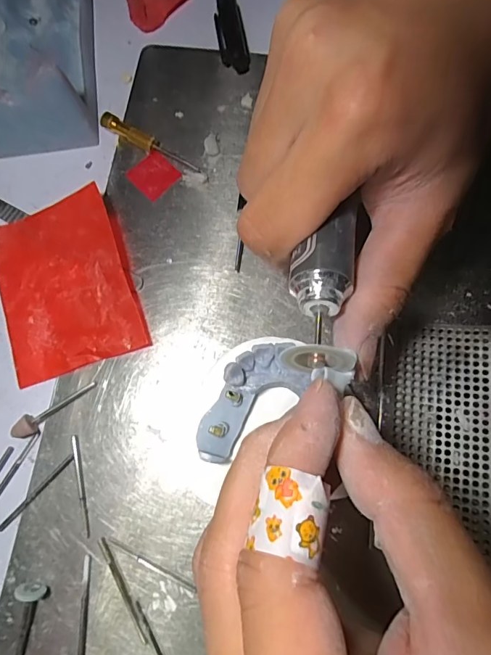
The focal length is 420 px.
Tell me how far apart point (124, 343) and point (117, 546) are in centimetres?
8.9

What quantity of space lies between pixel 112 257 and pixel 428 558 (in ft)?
0.568

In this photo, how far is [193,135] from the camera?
0.230m

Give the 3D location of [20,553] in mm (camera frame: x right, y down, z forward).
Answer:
(-97, 98, 182)

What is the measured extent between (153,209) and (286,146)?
104mm

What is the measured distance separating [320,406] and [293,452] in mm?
14

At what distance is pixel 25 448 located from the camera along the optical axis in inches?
7.63

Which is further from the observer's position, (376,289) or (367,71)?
(376,289)

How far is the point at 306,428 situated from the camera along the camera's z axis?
4.03 inches

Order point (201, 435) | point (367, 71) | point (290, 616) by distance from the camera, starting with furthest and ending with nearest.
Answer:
point (201, 435), point (367, 71), point (290, 616)

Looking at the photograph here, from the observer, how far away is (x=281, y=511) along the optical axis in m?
0.093

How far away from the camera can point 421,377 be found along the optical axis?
18.5cm

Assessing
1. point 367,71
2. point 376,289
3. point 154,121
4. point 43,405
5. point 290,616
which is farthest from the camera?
point 154,121

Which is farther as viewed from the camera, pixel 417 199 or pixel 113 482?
pixel 113 482

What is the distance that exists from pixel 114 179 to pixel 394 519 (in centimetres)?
20.7

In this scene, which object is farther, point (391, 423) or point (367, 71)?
point (391, 423)

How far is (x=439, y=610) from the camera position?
0.298 ft

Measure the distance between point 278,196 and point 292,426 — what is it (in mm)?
69

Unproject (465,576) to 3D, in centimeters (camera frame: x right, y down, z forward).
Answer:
(4.9, 5.5, 9.4)

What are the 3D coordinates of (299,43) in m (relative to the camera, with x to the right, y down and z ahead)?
(0.015, -0.081, 0.118)

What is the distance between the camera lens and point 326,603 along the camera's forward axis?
0.086 metres

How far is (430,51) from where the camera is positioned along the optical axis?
0.392ft

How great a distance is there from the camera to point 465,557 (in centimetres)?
9.6
